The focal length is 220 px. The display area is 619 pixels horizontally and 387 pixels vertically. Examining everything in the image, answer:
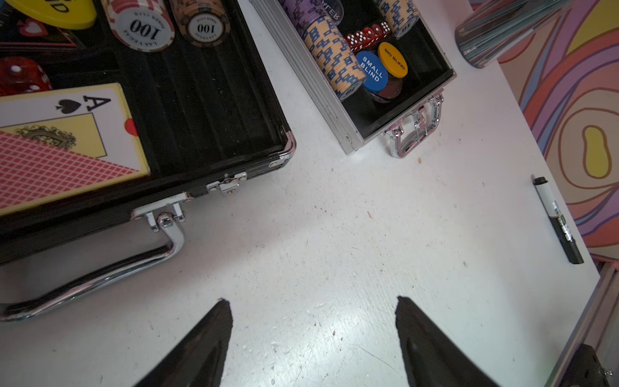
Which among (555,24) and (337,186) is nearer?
(337,186)

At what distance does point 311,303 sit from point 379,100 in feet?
0.72

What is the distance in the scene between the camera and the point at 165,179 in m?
0.14

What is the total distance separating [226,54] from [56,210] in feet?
0.53

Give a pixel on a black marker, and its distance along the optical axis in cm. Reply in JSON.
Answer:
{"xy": [558, 221], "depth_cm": 36.1}

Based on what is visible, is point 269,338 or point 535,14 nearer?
point 269,338

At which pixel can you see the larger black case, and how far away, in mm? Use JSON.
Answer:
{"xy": [200, 111], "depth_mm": 181}

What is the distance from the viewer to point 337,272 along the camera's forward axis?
209mm

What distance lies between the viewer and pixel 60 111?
5.30 inches

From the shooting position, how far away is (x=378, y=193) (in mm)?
247

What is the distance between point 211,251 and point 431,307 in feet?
0.78

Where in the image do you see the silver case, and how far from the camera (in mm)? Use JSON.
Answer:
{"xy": [301, 67], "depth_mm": 227}

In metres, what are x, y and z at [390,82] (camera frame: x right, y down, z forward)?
(0.098, -0.123, 0.264)

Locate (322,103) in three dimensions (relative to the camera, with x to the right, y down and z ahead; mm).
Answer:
(14, -87, 230)

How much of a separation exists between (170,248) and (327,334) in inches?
5.74

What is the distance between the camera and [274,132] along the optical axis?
0.604 ft

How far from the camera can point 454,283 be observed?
0.855 feet

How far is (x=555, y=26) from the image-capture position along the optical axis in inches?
15.25

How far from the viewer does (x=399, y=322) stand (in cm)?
8.7

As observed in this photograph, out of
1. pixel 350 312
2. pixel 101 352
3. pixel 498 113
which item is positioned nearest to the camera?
pixel 101 352
